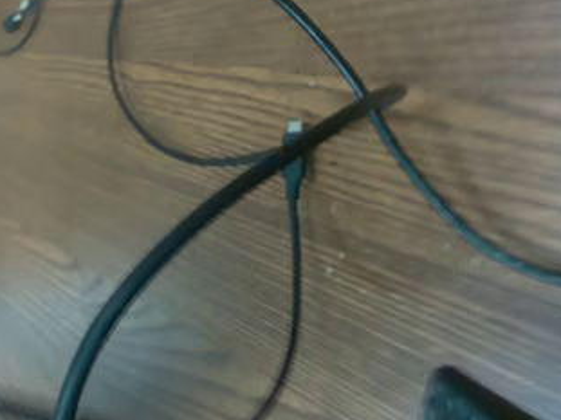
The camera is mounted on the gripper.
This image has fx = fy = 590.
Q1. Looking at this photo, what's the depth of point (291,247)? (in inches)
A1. 12.4

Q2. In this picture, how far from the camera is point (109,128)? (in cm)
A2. 42.3

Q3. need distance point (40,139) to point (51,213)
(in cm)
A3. 6.9

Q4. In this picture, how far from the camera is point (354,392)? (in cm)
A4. 29.2

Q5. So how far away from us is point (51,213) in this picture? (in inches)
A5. 19.1

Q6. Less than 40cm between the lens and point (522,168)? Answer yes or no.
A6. yes

